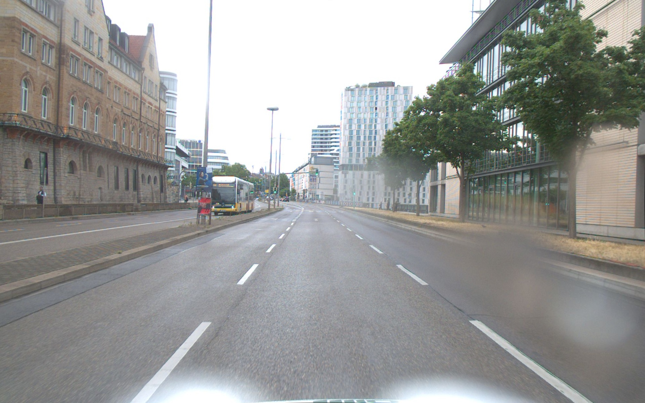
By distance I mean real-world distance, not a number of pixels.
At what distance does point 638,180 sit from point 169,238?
20932mm

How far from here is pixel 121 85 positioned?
57378 mm

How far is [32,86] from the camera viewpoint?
3959cm

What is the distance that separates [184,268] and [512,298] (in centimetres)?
701

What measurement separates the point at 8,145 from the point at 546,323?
128 ft

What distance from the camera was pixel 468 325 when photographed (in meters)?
6.90

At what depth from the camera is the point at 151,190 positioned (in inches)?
2705

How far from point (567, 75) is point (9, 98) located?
35.4 m

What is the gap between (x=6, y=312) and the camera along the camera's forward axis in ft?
23.8

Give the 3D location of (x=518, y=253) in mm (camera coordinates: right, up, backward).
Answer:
(5313, -1469, -15099)

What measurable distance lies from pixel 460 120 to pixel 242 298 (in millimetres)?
27409

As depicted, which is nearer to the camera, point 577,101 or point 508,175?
point 577,101

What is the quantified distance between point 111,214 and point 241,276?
3712 centimetres

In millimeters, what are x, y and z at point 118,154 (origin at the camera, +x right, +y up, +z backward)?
(-22061, 4390, -57246)

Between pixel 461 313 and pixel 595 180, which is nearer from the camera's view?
pixel 461 313

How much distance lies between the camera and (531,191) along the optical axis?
43673mm

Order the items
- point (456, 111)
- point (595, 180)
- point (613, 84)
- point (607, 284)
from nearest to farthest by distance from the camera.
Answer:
point (607, 284), point (613, 84), point (595, 180), point (456, 111)

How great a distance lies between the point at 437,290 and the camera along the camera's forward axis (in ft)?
30.9

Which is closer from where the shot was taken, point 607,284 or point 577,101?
point 607,284

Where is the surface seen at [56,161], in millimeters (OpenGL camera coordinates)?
(-21324, 2798, -42607)

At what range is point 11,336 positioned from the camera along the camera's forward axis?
5.98m

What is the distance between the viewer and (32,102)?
39731 millimetres

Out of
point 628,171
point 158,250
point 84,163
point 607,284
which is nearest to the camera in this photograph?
point 607,284
